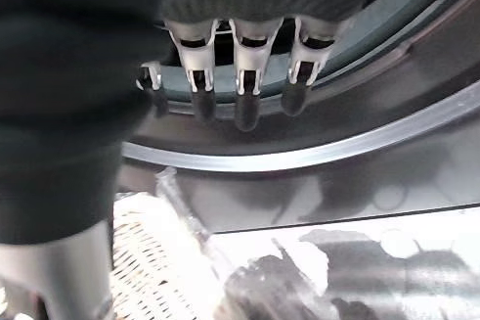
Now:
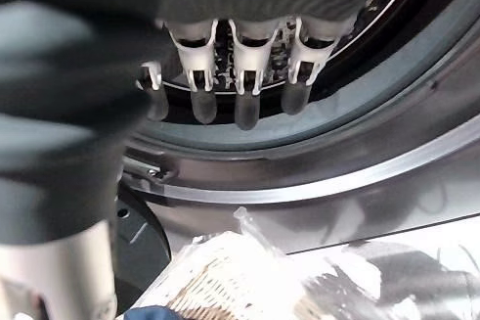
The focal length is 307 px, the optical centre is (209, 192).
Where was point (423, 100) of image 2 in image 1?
[396, 67]
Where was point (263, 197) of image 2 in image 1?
[211, 162]
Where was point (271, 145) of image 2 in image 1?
[223, 99]
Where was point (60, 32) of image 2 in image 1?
on the gripper
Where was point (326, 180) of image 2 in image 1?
[281, 152]
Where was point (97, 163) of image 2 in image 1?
on the gripper
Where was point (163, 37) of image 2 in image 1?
on the gripper
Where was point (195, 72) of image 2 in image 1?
on the gripper
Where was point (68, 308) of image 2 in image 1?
on the gripper
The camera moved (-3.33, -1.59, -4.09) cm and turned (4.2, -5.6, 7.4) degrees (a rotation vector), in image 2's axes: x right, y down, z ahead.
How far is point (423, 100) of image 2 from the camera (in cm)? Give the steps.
Same point in image 1: (396, 67)
Lens distortion: small
Corrected for the turn = (396, 67) rotated by (-4.2, 5.6, -7.4) degrees = (416, 60)
Disparity in y = 60 - 100 = -40 px
Pixels from centre = 60 - 192 = -132 px
Depth = (focal length * move down - pixels from centre * move ahead) / disparity = (307 * (-1.59) - (-132) * (-4.09)) / (-40) = (-488.13 - 539.88) / (-40) = -1028.01 / (-40) = 25.7 cm
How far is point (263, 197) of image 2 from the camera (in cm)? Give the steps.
Same point in image 1: (211, 162)
Lens distortion: small
Corrected for the turn = (211, 162) rotated by (-4.2, 5.6, -7.4) degrees = (239, 183)
Disparity in x = 239 - 263 = -24 px
Pixels from centre = 239 - 209 = 30 px
Depth = (focal length * move right - pixels from centre * move ahead) / disparity = (307 * (-3.33) - 30 * (-4.09)) / (-24) = (-1022.31 - (-122.7)) / (-24) = -899.61 / (-24) = 37.5 cm
